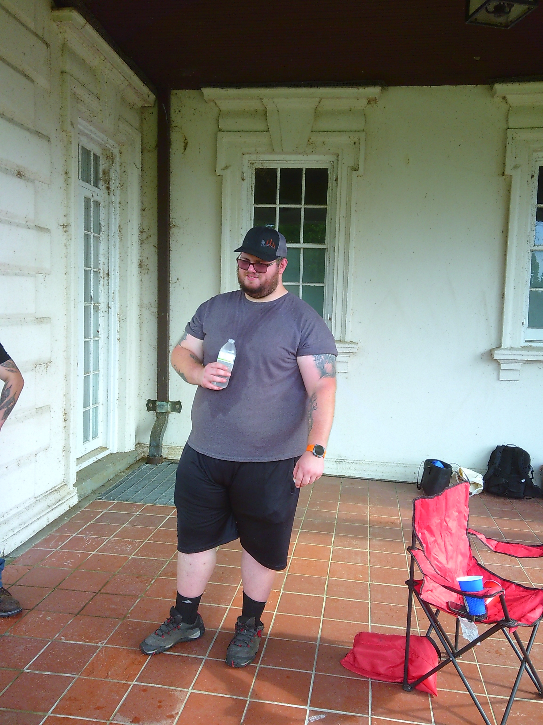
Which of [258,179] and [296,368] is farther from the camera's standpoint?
[258,179]

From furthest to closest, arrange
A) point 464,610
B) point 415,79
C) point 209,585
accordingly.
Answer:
point 415,79 > point 209,585 > point 464,610

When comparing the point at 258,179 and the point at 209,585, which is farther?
the point at 258,179

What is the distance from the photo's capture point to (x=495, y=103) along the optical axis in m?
5.69

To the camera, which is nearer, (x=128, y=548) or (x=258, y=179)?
(x=128, y=548)

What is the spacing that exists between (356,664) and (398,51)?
15.7 feet

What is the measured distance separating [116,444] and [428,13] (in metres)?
4.72

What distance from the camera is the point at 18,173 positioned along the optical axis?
4008 mm

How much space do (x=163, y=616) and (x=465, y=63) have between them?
16.7 feet

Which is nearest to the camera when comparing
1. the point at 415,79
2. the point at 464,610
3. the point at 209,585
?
the point at 464,610

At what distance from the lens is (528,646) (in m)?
2.53

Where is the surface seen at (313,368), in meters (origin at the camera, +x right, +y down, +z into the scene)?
(0.19, 0.03, 2.74)

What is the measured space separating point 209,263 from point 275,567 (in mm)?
3981

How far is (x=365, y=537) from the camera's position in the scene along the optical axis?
181 inches

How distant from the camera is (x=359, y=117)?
585cm

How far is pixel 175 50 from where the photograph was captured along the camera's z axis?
528cm

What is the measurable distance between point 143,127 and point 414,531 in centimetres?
514

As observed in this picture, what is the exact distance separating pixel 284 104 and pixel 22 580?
4.78 meters

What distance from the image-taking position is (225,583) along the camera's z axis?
3.72m

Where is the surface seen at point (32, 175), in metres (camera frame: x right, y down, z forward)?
(-1.67, -1.30, 4.15)

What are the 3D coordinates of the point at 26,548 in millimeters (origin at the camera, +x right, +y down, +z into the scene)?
(-1688, 1276, 4094)

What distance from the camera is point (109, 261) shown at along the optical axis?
5.89m

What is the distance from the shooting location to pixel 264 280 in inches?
109
